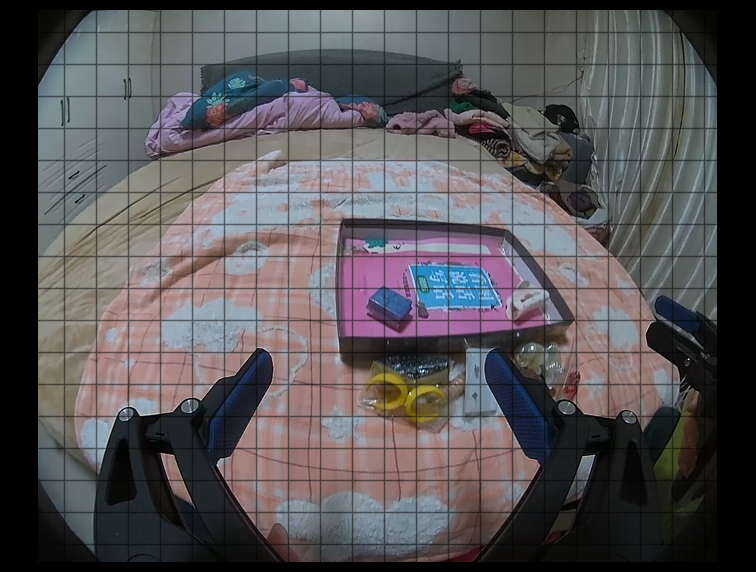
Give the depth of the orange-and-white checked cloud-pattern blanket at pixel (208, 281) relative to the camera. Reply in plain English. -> Roughly 32.2 centimeters from the viewpoint.
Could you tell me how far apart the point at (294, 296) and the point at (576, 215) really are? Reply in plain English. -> Roughly 166.5 centimeters in a straight line.
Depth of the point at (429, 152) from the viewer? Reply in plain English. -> About 100.0 centimeters from the camera.
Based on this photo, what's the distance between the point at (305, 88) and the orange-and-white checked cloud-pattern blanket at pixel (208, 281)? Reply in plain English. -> Somewhere around 172.2 centimeters.
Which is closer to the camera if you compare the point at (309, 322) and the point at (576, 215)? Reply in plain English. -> Closer: the point at (309, 322)
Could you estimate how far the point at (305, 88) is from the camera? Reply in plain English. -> 139.8 centimeters or so.
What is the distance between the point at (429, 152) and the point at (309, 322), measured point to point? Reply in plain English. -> Roughly 97.5 centimeters.
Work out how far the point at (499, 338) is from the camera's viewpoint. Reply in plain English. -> The point at (499, 338) sits about 25.7 centimeters away.
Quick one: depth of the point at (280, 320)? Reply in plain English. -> Roughly 28.2 centimeters from the viewpoint.
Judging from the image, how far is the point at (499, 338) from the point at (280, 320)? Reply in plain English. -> Estimated: 24.3 centimeters.
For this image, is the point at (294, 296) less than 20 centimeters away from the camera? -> No.
